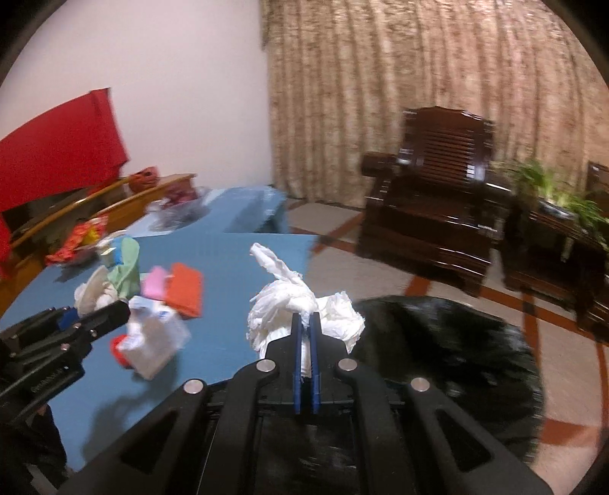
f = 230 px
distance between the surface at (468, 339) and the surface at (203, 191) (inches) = 36
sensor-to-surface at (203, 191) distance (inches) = 32
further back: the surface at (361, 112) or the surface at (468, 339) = surface at (361, 112)
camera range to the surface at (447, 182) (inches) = 53
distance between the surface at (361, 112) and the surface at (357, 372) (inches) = 88
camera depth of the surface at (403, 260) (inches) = 54
